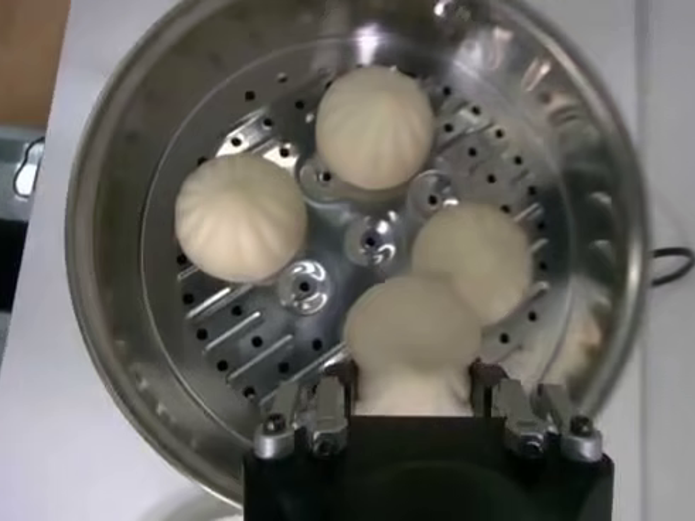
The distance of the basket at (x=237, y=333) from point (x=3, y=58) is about 134.6 centimetres.
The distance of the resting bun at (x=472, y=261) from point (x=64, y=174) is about 39.8 centimetres.
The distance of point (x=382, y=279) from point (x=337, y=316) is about 3.8 centimetres.
